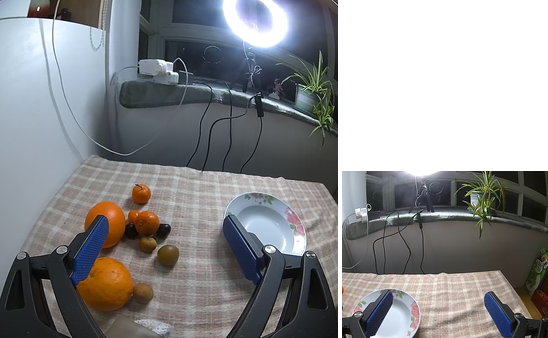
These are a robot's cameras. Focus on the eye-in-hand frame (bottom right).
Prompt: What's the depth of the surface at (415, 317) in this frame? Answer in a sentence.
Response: It's roughly 0.201 m from the lens.

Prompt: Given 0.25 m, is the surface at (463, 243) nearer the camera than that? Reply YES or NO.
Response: NO

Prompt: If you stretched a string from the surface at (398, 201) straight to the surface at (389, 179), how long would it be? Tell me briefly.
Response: Around 0.296 m.

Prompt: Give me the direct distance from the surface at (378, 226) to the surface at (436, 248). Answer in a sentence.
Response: It comes to 0.282 m.

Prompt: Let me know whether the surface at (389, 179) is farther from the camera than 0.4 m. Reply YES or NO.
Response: YES

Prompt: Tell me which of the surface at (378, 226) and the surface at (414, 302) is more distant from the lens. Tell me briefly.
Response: The surface at (378, 226), I'd say.

